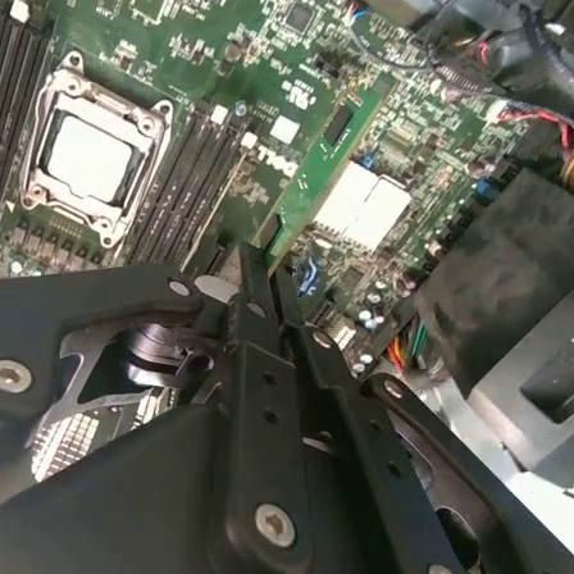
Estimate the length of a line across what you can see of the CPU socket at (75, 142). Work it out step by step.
Physical size ~ 7.6 cm
Edge pixels: (34, 122), (151, 179)
Apparent size = sqrt((151 - 34)**2 + (179 - 122)**2) = 130 px
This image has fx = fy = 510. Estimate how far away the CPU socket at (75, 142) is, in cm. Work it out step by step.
Depth = focal length * physical size / apparent size = 510 * 7.6 / 130 = 29.8 cm
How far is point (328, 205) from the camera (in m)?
0.303
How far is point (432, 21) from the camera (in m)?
0.264
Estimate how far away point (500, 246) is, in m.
0.257
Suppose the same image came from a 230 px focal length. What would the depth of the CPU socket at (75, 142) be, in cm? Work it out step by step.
Depth = focal length * physical size / apparent size = 230 * 7.6 / 130 = 13.4 cm
